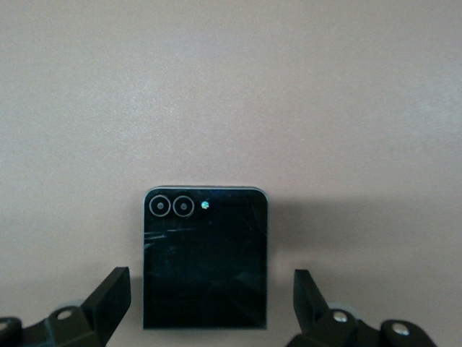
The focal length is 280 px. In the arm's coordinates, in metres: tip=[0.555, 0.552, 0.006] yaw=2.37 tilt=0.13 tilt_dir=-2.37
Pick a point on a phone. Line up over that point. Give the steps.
Phone: at (206, 272)
Where the gripper would land: (214, 276)
Offset right in the picture ≈ -0.005 m
Offset up in the picture ≈ 0.002 m
Picture right, in the arm's axes = (cos(yaw), sin(yaw)) = (cos(2.37), sin(2.37)) = (-0.717, 0.697)
Picture up, in the arm's axes = (-sin(yaw), cos(yaw)) = (-0.697, -0.717)
Move = offset right × picture right + offset up × picture up = -0.005 × (-0.717, 0.697) + 0.002 × (-0.697, -0.717) = (0.002, -0.005) m
New position = tip + move = (0.555, 0.552) + (0.002, -0.005) = (0.557, 0.547) m
Distance to move = √(0.002² + (-0.005)²) = 0.005 m
Lined up to begin with (within 0.02 m)? 0.005 < 0.02, so yes
